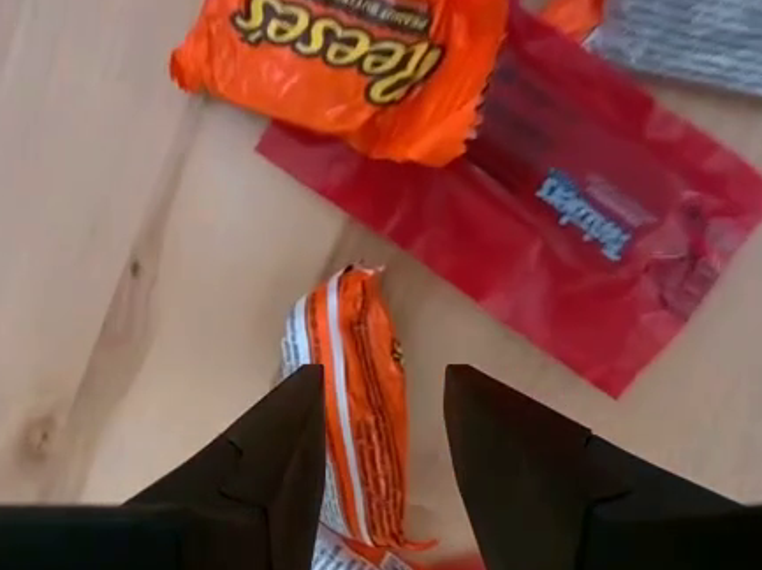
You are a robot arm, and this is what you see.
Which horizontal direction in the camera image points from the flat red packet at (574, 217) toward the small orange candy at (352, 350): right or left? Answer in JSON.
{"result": "left"}
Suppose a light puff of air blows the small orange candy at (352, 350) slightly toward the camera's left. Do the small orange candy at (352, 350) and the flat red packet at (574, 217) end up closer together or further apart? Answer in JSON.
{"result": "further apart"}
